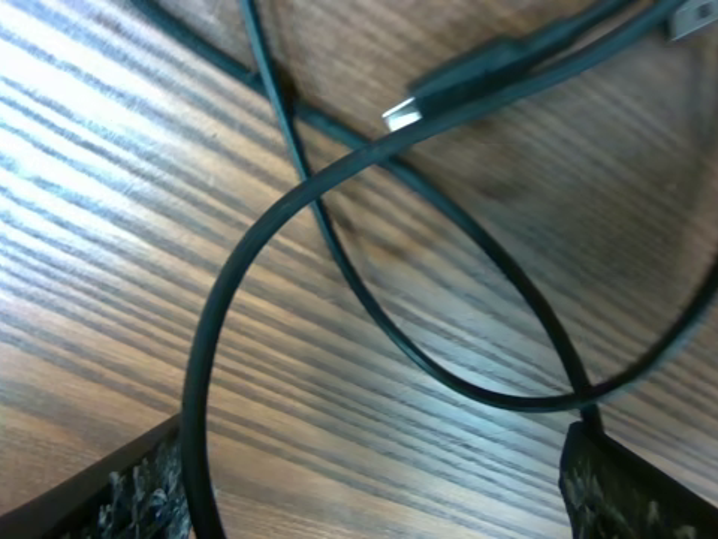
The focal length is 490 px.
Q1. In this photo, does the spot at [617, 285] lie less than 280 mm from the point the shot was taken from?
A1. Yes.

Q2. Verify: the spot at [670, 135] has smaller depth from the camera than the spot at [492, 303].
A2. Yes.

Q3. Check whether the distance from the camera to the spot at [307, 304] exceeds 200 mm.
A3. No.

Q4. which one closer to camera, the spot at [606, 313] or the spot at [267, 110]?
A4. spot at [267, 110]

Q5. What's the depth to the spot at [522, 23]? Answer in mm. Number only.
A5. 100

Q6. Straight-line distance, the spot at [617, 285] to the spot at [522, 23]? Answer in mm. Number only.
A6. 77

